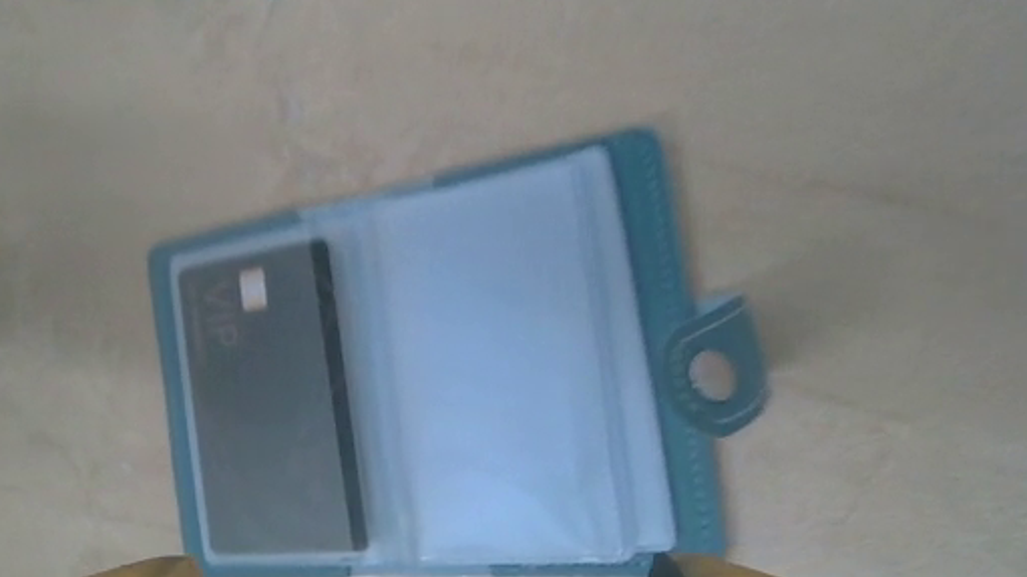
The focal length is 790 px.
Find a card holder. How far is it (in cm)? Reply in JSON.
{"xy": [479, 326], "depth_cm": 20.0}
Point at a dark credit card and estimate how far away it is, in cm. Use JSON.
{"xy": [260, 312], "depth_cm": 23.0}
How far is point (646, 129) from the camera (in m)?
0.18
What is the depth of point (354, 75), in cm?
22.4
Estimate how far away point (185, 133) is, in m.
0.25
